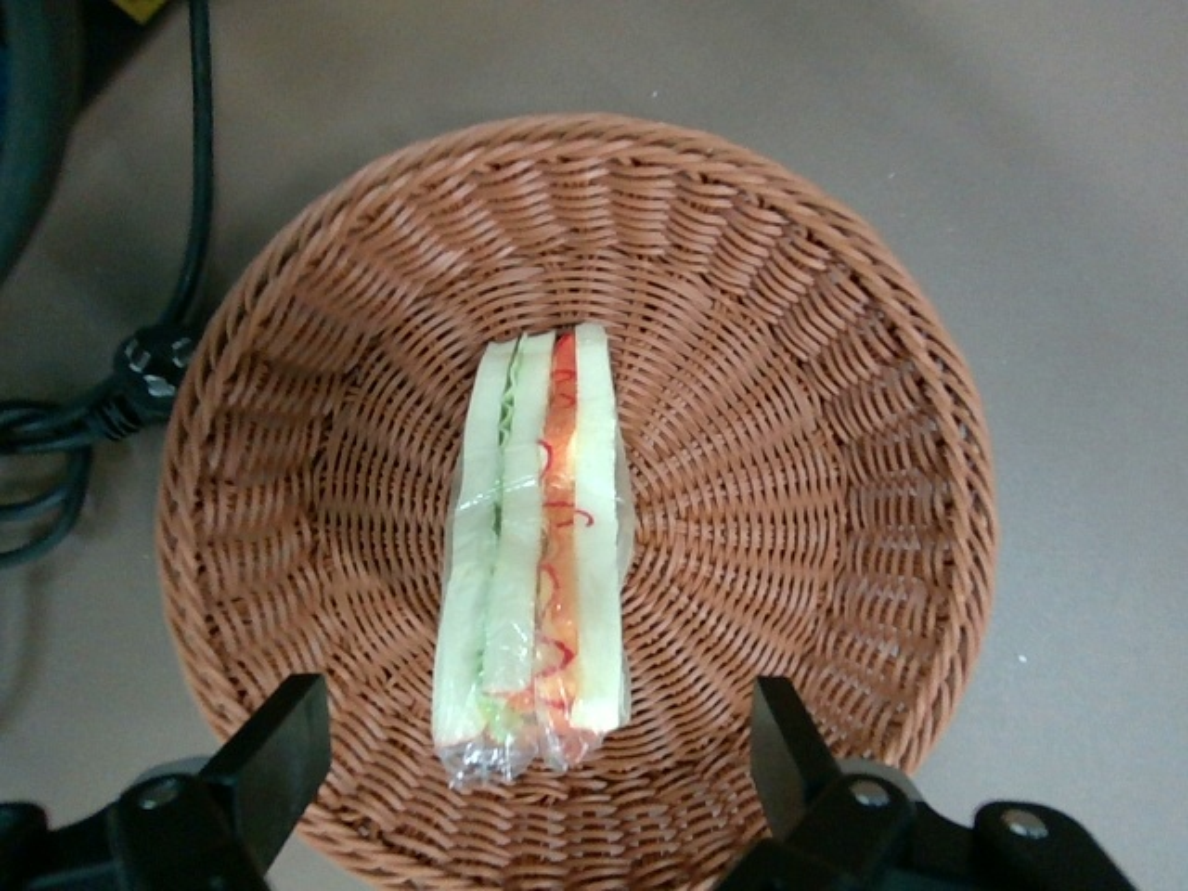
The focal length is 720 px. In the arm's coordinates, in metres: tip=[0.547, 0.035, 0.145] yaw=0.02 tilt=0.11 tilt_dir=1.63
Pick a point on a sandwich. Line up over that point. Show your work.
Sandwich: at (535, 557)
Where the gripper would land: (551, 654)
Offset right in the picture ≈ -0.006 m
Offset up in the picture ≈ 0.021 m
Picture right, in the arm's axes = (cos(yaw), sin(yaw)) = (cos(0.02), sin(0.02)) = (1.000, 0.020)
Picture up, in the arm's axes = (-sin(yaw), cos(yaw)) = (-0.020, 1.000)
Move = offset right * picture right + offset up * picture up = -0.006 * (1.000, 0.020) + 0.021 * (-0.020, 1.000) = (-0.006, 0.021) m
Goal = tip + move = (0.547, 0.035) + (-0.006, 0.021) = (0.541, 0.056) m
Distance to move = sqrt((-0.006)^2 + 0.021^2) = 0.022 m
Lined up before the move (within 0.02 m)? 0.022 >= 0.02, so no
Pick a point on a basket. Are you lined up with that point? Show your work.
Basket: at (815, 427)
Where the gripper would land: (551, 654)
Offset right in the picture ≈ 0.100 m
Offset up in the picture ≈ 0.055 m
Picture right, in the arm's axes = (cos(yaw), sin(yaw)) = (cos(0.02), sin(0.02)) = (1.000, 0.020)
Picture up, in the arm's axes = (-sin(yaw), cos(yaw)) = (-0.020, 1.000)
Move = offset right * picture right + offset up * picture up = 0.100 * (1.000, 0.020) + 0.055 * (-0.020, 1.000) = (0.099, 0.057) m
Goal = tip + move = (0.547, 0.035) + (0.099, 0.057) = (0.646, 0.092) m
Distance to move = sqrt(0.099^2 + 0.057^2) = 0.114 m
Lined up (within 0.02 m)? 0.114 >= 0.02, so no
